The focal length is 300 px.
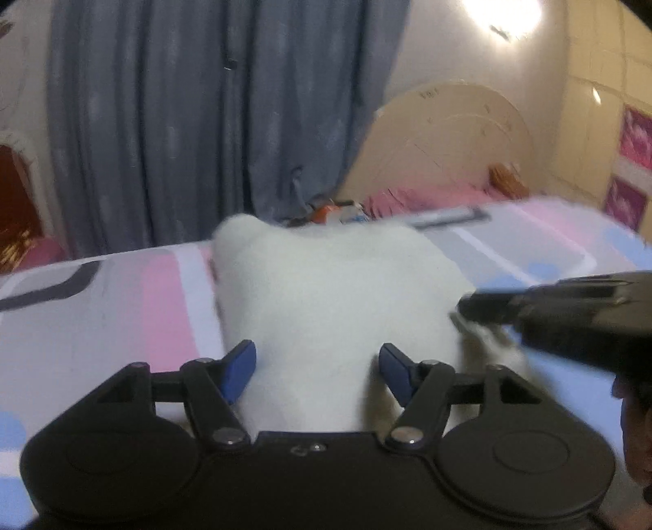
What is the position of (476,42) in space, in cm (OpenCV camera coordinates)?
(86.4, -130.6, 111.2)

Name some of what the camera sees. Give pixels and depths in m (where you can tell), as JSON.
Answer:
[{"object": "patterned bed sheet", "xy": [102, 326], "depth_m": 0.188}, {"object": "cream folded cloth", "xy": [334, 294]}]

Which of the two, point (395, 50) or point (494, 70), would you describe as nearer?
point (395, 50)

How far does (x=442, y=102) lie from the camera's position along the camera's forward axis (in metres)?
1.25

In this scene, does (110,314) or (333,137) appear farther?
(333,137)

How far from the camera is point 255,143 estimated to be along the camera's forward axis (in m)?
1.00

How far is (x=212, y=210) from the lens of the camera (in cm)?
113.2

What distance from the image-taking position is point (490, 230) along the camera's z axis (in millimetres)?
400

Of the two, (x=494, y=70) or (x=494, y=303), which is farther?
(x=494, y=70)

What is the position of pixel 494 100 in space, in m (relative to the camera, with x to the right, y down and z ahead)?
(1.028, -1.059, 1.341)

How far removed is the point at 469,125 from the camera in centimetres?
138.0

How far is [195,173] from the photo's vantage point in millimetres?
1018

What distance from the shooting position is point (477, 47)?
44.54 inches

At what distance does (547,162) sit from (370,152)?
1688 millimetres

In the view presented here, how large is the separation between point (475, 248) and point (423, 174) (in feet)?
4.13

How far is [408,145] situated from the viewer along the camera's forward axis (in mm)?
1321

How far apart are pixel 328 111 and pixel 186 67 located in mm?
561

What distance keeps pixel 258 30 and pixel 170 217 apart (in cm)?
76.7
